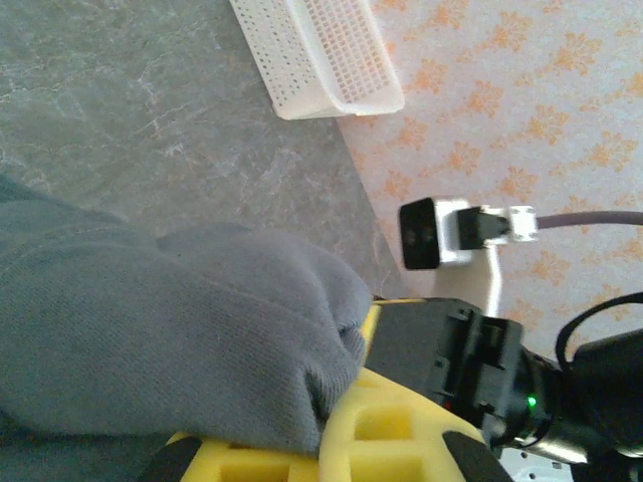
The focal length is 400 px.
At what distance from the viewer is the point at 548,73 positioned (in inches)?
21.59

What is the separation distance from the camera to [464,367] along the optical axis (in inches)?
6.82

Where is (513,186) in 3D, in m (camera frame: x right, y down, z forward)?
(0.306, -0.087, 0.609)

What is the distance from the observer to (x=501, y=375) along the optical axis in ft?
0.55

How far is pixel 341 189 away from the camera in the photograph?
0.62 m

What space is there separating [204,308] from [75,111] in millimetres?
330

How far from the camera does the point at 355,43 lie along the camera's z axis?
663 mm

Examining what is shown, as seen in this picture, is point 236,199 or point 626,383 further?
point 236,199

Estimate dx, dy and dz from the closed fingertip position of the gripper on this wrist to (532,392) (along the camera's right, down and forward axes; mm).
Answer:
(107, 40, 101)

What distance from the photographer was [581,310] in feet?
1.99

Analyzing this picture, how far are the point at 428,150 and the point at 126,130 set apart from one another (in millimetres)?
475

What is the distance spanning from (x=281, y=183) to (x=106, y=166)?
8.77 inches

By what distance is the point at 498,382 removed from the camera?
16.8 cm

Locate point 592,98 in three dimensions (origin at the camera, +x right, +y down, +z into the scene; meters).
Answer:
(0.373, -0.194, 0.530)

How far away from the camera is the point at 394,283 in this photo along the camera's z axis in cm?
67.3

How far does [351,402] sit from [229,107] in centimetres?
45.9

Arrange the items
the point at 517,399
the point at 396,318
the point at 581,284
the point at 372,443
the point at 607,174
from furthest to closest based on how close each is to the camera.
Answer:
the point at 581,284, the point at 607,174, the point at 517,399, the point at 396,318, the point at 372,443

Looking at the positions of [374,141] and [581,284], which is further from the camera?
[374,141]

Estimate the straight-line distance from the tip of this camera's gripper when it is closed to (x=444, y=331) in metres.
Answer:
0.10

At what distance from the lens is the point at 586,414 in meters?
0.19

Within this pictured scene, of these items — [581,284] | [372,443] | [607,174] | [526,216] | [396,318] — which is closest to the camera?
[372,443]

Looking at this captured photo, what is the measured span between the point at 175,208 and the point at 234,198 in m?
0.08

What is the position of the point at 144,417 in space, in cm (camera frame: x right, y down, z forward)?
(-3.1, 3.2, 7.1)

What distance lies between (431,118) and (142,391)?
25.82 inches

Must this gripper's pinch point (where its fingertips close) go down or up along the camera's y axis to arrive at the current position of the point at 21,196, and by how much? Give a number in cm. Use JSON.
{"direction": "up", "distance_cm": 6.7}

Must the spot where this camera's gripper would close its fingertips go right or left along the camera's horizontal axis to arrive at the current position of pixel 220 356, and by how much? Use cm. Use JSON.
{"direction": "left", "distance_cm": 1.9}

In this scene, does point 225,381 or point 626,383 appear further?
point 626,383
